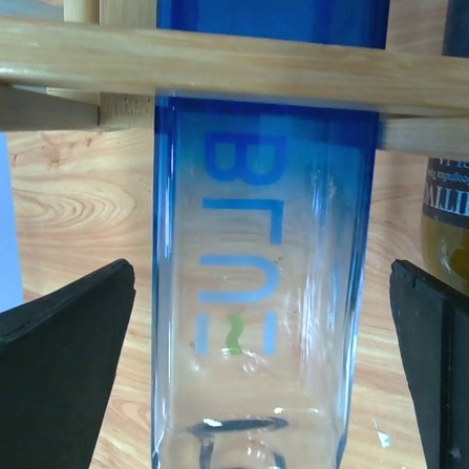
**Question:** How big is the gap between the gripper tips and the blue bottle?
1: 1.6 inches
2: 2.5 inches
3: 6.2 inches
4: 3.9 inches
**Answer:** 1: 1.6 inches

